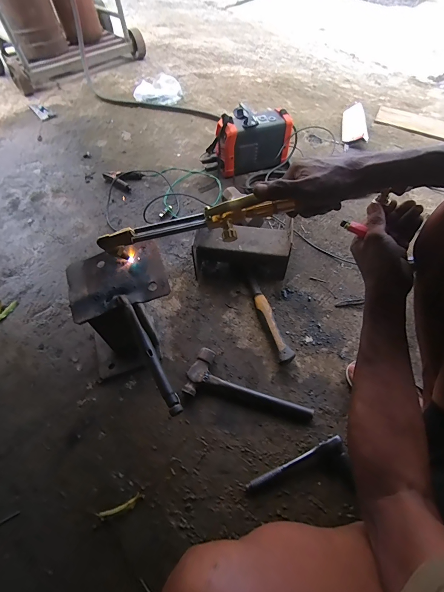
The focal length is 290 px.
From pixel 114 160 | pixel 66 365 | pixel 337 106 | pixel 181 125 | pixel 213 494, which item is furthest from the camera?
pixel 337 106

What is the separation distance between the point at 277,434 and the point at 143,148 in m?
1.108

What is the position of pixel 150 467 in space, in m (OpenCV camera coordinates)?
(-0.134, 0.324, 0.552)

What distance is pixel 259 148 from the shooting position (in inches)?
39.09

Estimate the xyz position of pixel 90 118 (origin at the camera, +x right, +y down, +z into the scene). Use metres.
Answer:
(-0.581, -0.780, 1.289)

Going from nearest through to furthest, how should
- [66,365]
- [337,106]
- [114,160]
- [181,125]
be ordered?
1. [66,365]
2. [114,160]
3. [181,125]
4. [337,106]

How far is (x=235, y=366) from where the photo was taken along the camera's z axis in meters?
0.656

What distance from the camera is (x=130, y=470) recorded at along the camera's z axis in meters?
0.550

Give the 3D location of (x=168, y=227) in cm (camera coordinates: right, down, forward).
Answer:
(-7.6, -9.8, 41.8)

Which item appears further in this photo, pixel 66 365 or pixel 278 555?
pixel 66 365

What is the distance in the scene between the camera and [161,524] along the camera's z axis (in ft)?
1.637

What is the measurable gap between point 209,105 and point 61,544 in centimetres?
155.6

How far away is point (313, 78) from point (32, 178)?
1648 millimetres

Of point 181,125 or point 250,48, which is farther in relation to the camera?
point 250,48

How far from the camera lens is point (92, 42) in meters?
1.515

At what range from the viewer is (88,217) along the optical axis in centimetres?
94.8

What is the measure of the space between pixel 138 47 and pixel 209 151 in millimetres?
1045

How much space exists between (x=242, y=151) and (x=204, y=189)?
175 millimetres

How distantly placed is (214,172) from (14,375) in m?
0.822

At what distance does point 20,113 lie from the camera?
1.327 metres

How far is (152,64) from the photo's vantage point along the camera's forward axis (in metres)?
1.596

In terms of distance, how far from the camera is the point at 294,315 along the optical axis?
715 mm

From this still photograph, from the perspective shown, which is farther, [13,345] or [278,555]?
[13,345]
